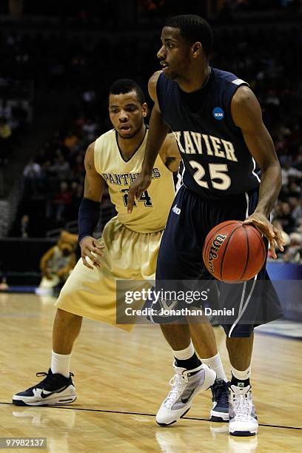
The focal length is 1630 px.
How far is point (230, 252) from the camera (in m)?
6.437
